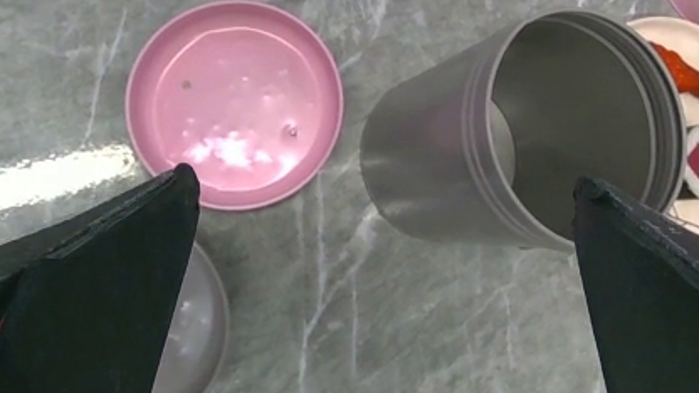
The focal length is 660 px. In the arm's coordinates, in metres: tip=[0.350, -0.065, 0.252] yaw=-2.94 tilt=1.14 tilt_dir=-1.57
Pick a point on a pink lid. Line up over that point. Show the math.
Pink lid: at (234, 88)
Where the gripper would land: (237, 225)
Offset right in the image ~ -0.008 m
Offset up in the image ~ 0.075 m
Image right, in the arm's axes = (cos(yaw), sin(yaw)) = (cos(-2.94), sin(-2.94)) = (-0.980, -0.200)
Image up, in the arm's axes = (-sin(yaw), cos(yaw)) = (0.200, -0.980)
Move = offset right * image right + offset up * image up = -0.008 * (-0.980, -0.200) + 0.075 * (0.200, -0.980) = (0.023, -0.072) m
New position = tip + move = (0.350, -0.065) + (0.023, -0.072) = (0.373, -0.137) m
Distance to move = sqrt(0.023**2 + (-0.072)**2) = 0.076 m
Lined up already (within 0.02 m)? 0.076 >= 0.02, so no
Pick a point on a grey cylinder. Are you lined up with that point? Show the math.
Grey cylinder: at (476, 148)
Where the gripper would land: (237, 225)
Offset right in the image ~ 0.074 m
Offset up in the image ~ 0.027 m
Image right, in the arm's axes = (cos(yaw), sin(yaw)) = (cos(-2.94), sin(-2.94)) = (-0.980, -0.200)
Image up, in the arm's axes = (-sin(yaw), cos(yaw)) = (0.200, -0.980)
Move = offset right * image right + offset up * image up = 0.074 * (-0.980, -0.200) + 0.027 * (0.200, -0.980) = (-0.067, -0.041) m
New position = tip + move = (0.350, -0.065) + (-0.067, -0.041) = (0.283, -0.106) m
Distance to move = sqrt((-0.067)**2 + (-0.041)**2) = 0.079 m
Lined up (within 0.02 m)? 0.079 >= 0.02, so no
